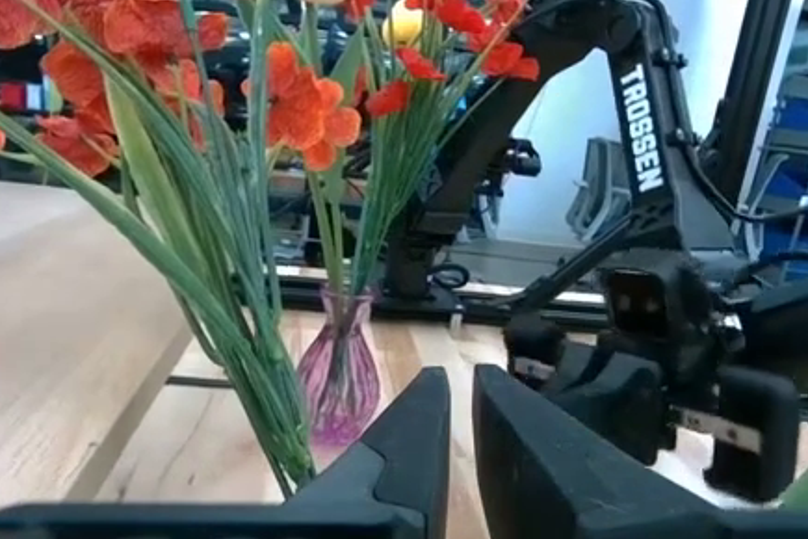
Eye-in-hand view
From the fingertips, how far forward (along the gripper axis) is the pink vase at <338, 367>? Something like 27.7 cm.
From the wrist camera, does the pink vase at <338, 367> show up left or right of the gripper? Hmm, left.
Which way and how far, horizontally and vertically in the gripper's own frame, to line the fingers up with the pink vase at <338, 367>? Move 6.1 cm left and 13.8 cm down.
